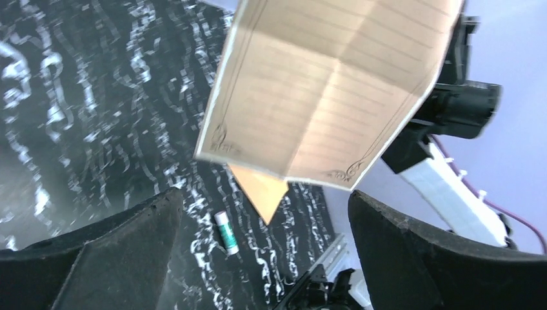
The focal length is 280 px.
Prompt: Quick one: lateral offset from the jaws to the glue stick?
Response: Should be 3.4 inches left.

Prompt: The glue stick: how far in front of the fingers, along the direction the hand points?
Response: Something like 6.5 inches.

